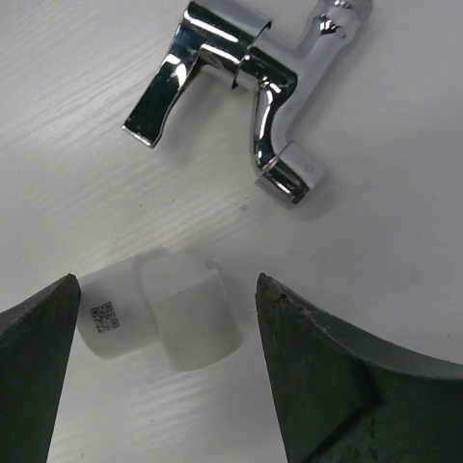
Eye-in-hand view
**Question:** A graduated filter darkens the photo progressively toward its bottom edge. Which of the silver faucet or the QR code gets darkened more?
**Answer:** the QR code

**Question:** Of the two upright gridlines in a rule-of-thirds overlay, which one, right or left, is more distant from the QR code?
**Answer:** right

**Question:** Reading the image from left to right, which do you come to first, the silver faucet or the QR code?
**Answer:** the QR code

